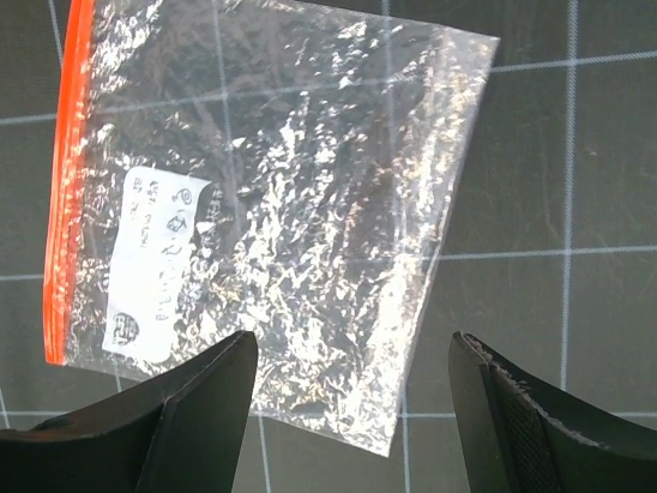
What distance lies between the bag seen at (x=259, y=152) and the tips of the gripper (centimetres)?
Looks like 19.3 centimetres.
